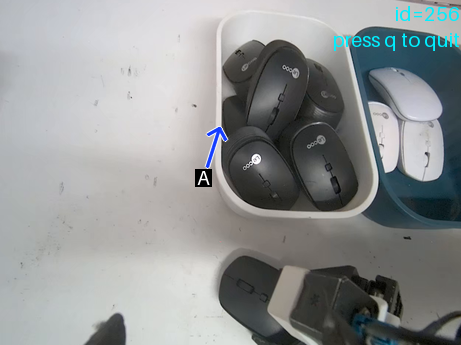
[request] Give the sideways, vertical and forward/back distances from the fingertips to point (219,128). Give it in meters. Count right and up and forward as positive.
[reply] [-0.002, 0.024, 0.176]
